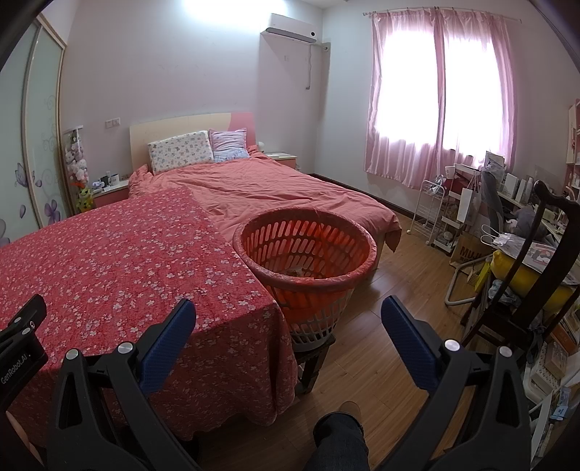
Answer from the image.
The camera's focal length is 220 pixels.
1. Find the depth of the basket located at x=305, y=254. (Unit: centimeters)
Roughly 58 centimeters.
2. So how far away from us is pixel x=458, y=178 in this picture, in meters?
Roughly 1.45 meters.
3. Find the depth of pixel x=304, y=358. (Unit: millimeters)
Roughly 468 millimeters.
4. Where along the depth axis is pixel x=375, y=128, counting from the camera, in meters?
Roughly 2.32 meters.
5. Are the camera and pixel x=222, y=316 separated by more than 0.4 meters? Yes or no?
No.
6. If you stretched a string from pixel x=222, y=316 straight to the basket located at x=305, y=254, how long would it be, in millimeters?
Roughly 367 millimeters.
